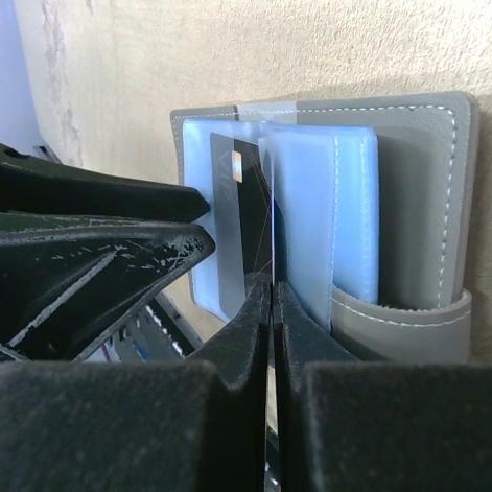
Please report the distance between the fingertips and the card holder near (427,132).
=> 80 millimeters.
